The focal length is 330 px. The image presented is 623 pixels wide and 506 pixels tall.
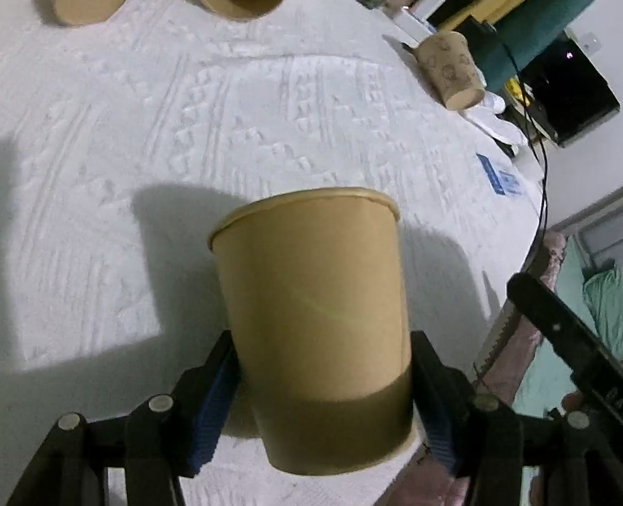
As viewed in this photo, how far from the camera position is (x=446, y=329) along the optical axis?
19.8 cm

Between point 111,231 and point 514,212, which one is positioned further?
point 514,212

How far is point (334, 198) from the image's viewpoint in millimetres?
90

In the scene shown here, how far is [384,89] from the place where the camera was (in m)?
0.283

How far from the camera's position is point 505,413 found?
66 millimetres

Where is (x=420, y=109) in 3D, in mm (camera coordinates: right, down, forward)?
(111, -148, 307)

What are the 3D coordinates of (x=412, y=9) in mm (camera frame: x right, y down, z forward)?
(158, -390, 409)

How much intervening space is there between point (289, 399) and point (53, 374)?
85 millimetres

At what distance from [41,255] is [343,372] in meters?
0.117

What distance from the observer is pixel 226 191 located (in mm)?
153

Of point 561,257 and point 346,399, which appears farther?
point 561,257

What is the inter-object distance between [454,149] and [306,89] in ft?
0.587

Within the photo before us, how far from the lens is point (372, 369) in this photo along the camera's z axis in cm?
8.6

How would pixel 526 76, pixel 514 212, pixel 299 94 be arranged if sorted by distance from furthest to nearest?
pixel 526 76 → pixel 514 212 → pixel 299 94

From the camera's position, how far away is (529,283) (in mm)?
151

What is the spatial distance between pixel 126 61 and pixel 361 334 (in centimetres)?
19.0

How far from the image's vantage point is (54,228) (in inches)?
4.05

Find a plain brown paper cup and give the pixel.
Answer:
[315,315]

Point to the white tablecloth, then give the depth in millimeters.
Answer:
(108, 142), 128 millimeters
